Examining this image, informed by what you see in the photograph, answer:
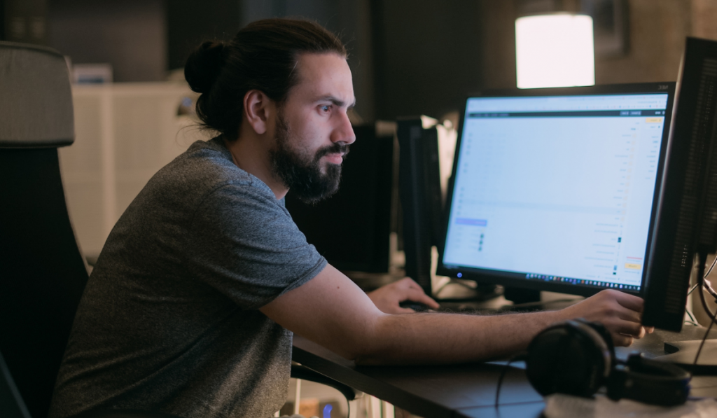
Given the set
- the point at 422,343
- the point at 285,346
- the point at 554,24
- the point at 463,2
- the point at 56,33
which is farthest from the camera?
the point at 56,33

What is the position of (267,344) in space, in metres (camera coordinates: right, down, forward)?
(-0.16, 0.24, 1.04)

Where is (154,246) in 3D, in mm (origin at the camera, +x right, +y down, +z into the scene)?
(-338, 63, 974)

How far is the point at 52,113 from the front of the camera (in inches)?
44.1

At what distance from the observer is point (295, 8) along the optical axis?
4.00 meters

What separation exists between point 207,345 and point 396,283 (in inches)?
17.2

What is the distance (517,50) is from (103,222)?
2984 mm

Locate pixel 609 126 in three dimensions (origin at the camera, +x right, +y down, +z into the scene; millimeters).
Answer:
(457, -151, 1073)

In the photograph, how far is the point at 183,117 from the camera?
313 cm

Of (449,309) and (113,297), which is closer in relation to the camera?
(113,297)

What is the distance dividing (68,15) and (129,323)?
4.38 m

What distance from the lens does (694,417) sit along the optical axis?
62 centimetres

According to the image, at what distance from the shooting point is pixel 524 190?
1167 millimetres

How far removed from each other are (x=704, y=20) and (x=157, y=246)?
2878 mm

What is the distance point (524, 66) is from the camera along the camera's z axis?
2660 millimetres

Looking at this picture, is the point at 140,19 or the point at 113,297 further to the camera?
the point at 140,19

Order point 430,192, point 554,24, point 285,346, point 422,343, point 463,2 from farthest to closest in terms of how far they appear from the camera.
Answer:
point 463,2 → point 554,24 → point 430,192 → point 285,346 → point 422,343

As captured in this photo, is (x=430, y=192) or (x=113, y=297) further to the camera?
(x=430, y=192)

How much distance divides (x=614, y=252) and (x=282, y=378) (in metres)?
0.63

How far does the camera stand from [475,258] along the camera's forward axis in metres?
1.22

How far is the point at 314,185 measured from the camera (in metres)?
1.20

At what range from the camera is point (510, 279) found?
3.83 ft

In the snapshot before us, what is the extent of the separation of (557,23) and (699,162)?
2056 millimetres
